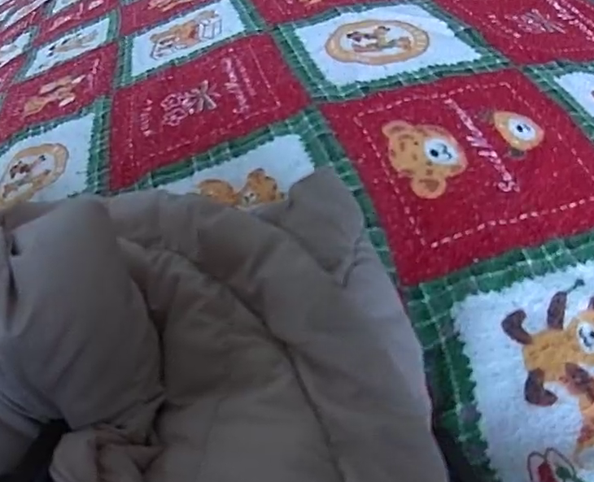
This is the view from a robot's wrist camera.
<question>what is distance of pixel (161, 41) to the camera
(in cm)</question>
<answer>Pixel (161, 41) sits about 30.4 cm away.</answer>
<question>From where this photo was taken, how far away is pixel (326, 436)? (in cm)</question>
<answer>Around 8.0 cm.</answer>
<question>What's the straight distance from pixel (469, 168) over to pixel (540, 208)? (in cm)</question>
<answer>Just about 2.9 cm.</answer>
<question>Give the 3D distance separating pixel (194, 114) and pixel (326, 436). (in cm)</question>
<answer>Roughly 18.3 cm in a straight line.</answer>
